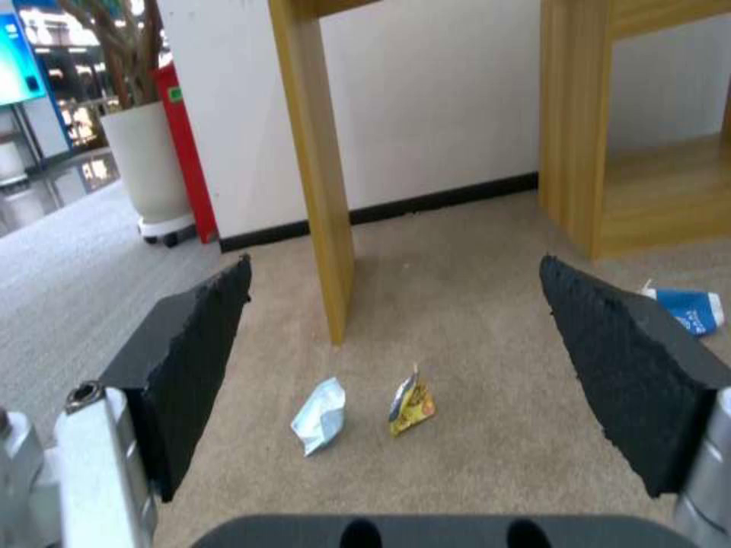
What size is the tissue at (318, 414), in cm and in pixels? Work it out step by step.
Real size ≈ 8.6 cm
Edges: (304, 403), (340, 431)
Apparent size = sqrt((340 - 304)^2 + (431 - 403)^2) = 46 px
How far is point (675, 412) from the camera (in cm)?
7.5
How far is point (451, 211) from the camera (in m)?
1.33
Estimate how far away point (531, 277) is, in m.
0.91
